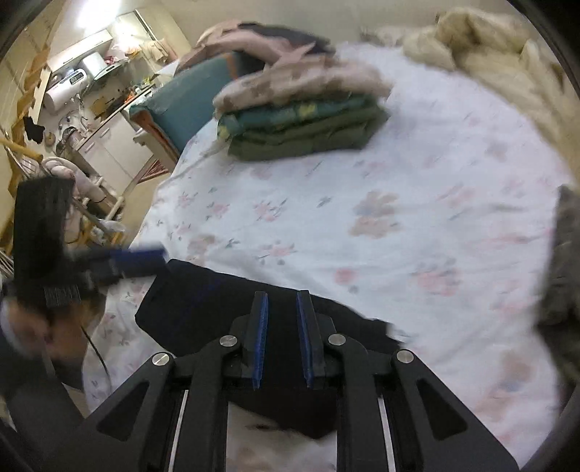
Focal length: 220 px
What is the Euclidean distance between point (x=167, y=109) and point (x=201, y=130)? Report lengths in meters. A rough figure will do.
0.12

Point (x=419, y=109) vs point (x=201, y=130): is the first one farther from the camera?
nope

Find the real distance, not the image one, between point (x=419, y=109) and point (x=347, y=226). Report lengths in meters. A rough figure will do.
0.31

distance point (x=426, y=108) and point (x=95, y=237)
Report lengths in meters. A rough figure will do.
1.86

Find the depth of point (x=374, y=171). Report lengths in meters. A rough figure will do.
0.28

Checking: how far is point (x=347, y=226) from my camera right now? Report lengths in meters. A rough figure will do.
0.25

